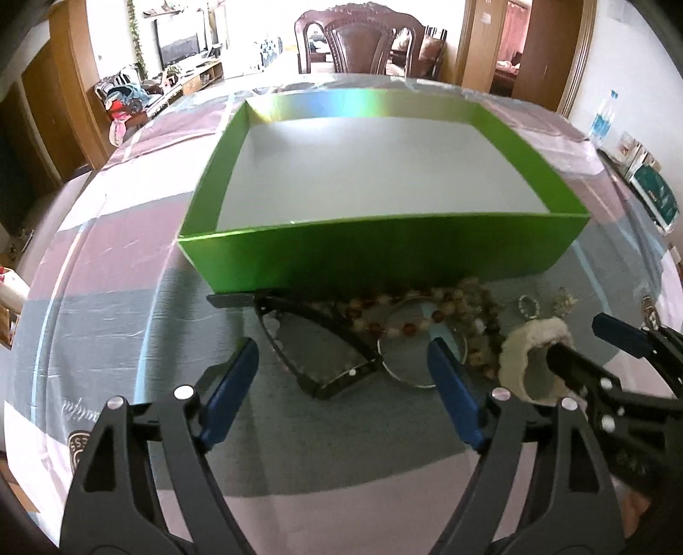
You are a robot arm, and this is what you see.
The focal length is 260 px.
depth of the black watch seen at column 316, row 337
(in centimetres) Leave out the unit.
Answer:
16.1
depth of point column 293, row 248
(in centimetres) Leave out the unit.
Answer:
12.6
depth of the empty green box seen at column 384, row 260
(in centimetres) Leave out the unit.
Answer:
14.3
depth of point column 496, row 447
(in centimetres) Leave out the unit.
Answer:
4.7
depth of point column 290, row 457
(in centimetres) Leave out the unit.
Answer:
11.7
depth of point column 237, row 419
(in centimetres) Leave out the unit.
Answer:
12.8
